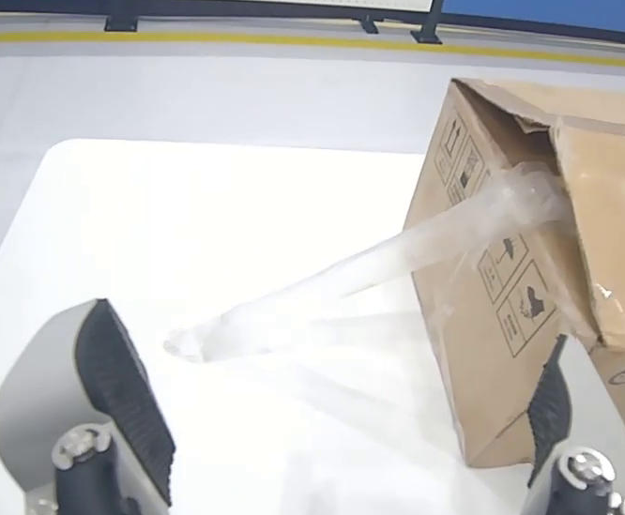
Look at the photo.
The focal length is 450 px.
The extra depth of the spot at pixel (160, 169) over the spot at pixel (178, 310) is 0.124 m.
Between the spot at pixel (160, 169) and the spot at pixel (594, 267), the distance is 0.433 m.
As far as I can tell, the spot at pixel (575, 491) is 0.075 m from the camera.
From where the picture was taken, the spot at pixel (594, 267) is about 0.200 m away.
